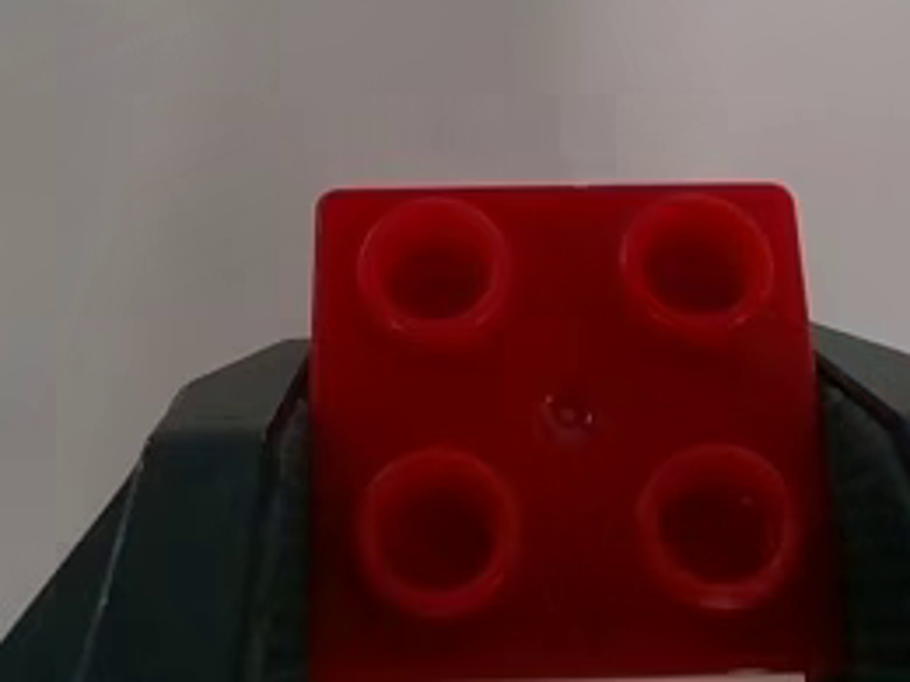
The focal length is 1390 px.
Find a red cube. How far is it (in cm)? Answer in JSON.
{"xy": [568, 463], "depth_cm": 8.2}
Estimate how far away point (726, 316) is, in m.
0.084
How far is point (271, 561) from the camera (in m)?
0.069
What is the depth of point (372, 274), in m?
0.084
